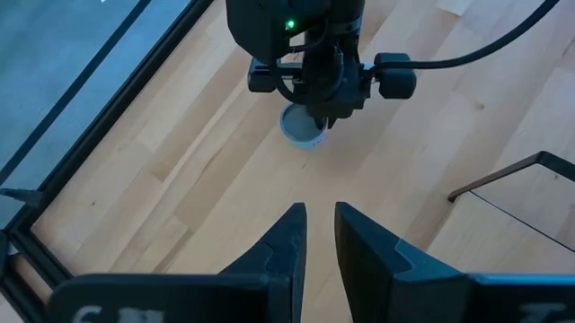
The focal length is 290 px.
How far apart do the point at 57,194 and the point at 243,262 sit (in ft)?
1.841

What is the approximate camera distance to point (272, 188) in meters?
0.418

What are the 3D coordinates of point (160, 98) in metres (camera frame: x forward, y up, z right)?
(0.491, 0.112, -0.220)

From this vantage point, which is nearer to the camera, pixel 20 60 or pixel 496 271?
pixel 496 271

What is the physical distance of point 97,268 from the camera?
0.433 metres

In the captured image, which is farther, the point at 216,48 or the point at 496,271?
the point at 216,48

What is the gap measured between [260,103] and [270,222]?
0.604 ft

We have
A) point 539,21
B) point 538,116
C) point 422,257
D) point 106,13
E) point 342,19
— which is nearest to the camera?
point 422,257

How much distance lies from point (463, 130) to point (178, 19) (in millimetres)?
492

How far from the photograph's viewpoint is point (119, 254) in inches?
17.06

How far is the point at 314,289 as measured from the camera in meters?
0.374

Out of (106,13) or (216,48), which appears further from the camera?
(106,13)

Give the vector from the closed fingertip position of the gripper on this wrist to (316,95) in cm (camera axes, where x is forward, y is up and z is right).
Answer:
(17.7, 8.7, 1.6)

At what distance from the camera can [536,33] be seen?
16.12 inches

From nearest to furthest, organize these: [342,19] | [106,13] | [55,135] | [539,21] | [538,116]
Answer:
[342,19], [538,116], [539,21], [55,135], [106,13]

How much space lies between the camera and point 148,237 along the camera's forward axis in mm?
432

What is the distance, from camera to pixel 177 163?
45.5cm

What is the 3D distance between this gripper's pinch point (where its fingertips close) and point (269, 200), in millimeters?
309

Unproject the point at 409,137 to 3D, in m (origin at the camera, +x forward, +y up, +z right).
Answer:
(0.403, 0.037, 0.166)

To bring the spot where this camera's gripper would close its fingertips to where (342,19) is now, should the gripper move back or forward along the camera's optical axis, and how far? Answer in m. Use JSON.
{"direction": "forward", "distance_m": 0.155}

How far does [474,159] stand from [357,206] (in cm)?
16.7

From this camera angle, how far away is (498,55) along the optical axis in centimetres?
41.1

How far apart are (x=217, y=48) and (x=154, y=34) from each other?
4.723 feet

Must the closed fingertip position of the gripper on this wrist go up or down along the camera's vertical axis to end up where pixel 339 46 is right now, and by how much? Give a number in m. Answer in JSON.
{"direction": "up", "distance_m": 0.135}

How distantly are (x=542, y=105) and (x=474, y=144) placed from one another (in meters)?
0.103

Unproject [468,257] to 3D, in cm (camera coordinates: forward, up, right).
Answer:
(31.5, -10.1, 19.5)

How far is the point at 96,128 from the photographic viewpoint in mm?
483
